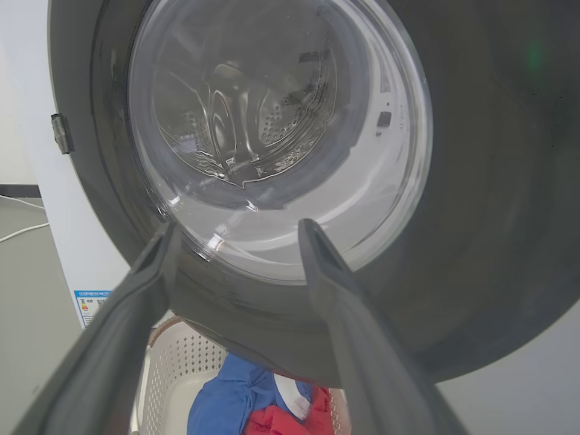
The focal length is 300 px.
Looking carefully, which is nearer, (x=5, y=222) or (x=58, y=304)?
(x=58, y=304)

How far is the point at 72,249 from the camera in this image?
17.52 inches

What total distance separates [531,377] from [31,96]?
42.10 inches

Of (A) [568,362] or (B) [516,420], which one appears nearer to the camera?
(B) [516,420]

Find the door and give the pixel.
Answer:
(502,182)

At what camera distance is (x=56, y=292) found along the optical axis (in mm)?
648

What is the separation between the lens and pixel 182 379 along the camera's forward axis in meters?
0.53

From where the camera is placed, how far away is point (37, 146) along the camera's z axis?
13.69 inches

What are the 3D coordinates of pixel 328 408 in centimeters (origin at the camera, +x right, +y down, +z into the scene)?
(5.6, 28.6, 45.5)

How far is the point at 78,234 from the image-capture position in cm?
43.2

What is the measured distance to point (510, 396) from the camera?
0.66 metres

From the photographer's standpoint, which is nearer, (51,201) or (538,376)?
(51,201)

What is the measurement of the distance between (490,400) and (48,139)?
91.7 centimetres

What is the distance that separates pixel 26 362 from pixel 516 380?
1.02m

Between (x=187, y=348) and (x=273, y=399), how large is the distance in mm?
181

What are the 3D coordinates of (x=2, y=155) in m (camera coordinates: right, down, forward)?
(-0.947, -0.204, 0.839)

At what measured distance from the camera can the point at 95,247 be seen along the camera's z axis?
0.45 metres

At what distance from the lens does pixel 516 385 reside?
2.248 feet
